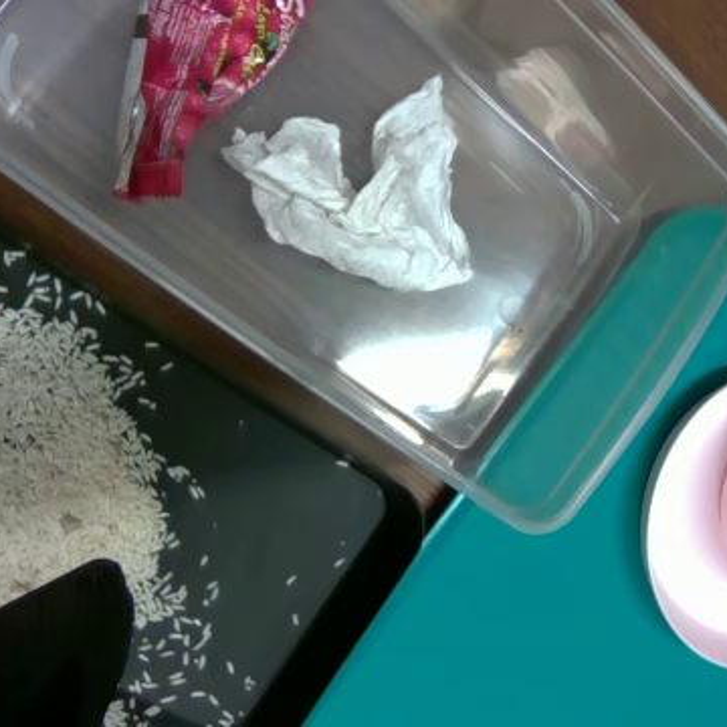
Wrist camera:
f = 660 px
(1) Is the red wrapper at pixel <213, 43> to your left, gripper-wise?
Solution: yes
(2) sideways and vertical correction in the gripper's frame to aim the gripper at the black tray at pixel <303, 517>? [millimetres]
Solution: 72 millimetres to the left, 142 millimetres down
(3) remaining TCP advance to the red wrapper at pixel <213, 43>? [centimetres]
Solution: approx. 23.9 centimetres
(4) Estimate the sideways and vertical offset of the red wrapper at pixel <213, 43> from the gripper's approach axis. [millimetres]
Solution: 100 millimetres to the left, 73 millimetres up
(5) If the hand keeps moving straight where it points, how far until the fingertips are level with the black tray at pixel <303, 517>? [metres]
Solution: approx. 0.192 metres
